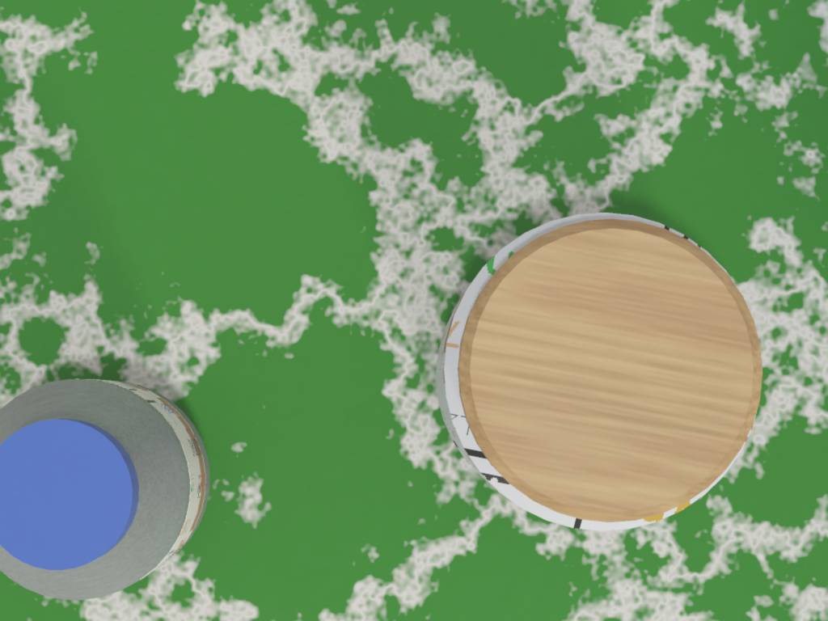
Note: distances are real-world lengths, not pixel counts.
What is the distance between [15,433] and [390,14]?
0.159 metres

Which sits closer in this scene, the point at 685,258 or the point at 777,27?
the point at 685,258

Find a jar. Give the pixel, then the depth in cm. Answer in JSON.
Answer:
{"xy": [601, 372], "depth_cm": 48.7}

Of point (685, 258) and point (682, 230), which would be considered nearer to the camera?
point (685, 258)

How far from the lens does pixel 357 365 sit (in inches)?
24.23

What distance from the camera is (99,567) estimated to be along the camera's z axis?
1.746ft

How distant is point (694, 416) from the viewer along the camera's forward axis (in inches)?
19.18

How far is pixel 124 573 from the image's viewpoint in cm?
53.9

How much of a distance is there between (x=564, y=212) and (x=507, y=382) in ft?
0.448

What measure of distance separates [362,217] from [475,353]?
13.5cm

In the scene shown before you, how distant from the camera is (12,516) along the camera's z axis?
514 mm

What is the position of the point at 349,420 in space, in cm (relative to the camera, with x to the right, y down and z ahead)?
(-1.5, 2.6, 61.5)

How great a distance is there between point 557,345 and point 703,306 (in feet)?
0.094

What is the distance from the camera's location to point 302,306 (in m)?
0.616

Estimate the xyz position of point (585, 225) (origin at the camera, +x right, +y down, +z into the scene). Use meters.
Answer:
(0.032, -0.016, 0.489)

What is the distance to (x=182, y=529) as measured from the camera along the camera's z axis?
0.555m

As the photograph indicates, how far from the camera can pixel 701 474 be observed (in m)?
0.487

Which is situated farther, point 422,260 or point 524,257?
point 422,260
